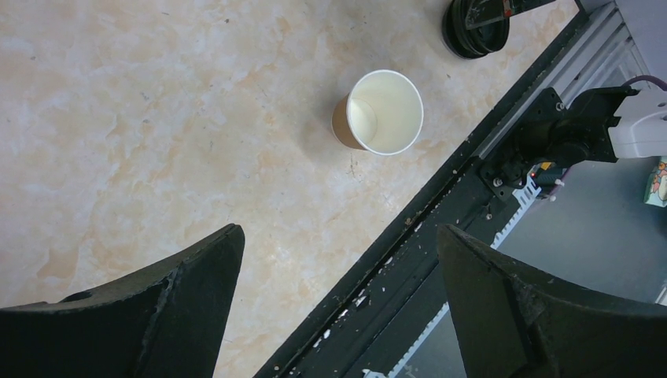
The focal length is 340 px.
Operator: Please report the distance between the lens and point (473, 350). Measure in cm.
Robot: Looks like 11.0 centimeters.
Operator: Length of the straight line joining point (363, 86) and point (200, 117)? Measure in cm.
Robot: Around 18.8 centimeters.
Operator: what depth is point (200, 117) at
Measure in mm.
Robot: Around 377 millimeters.
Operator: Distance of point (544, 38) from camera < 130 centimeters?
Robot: yes
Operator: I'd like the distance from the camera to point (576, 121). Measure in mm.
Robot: 411 millimeters.
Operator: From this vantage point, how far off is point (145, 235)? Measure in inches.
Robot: 14.4 inches or so.
